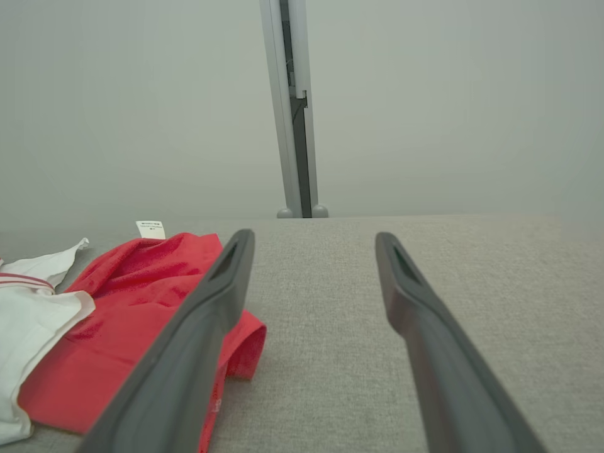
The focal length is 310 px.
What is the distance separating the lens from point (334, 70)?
2.032 ft

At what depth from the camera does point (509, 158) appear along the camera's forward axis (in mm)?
633

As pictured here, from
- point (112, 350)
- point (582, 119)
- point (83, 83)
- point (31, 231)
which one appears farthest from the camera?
point (83, 83)

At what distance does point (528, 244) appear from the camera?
31.0 cm

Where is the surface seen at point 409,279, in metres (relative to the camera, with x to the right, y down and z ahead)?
(0.031, 0.015, 0.085)

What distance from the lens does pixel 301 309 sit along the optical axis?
0.829 ft

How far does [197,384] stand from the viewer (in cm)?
6.4

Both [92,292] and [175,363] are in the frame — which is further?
[92,292]

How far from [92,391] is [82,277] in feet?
0.43

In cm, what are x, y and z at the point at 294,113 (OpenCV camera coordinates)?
(-1.4, -24.0, 67.4)

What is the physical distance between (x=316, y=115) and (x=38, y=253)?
1.716 feet

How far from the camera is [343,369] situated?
20.0 cm

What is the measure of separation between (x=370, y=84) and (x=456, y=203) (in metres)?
0.32

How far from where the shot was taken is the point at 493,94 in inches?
23.24

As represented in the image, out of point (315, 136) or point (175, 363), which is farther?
point (315, 136)

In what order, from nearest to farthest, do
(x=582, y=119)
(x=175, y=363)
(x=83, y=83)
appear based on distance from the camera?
1. (x=175, y=363)
2. (x=582, y=119)
3. (x=83, y=83)

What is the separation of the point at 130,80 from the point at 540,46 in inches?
31.50

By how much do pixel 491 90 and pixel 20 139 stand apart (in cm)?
105.2

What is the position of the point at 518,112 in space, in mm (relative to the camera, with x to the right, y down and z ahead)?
(431, -227, 596)

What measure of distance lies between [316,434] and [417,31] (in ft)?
2.15

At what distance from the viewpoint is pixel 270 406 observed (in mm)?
182

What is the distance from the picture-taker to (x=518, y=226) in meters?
0.35
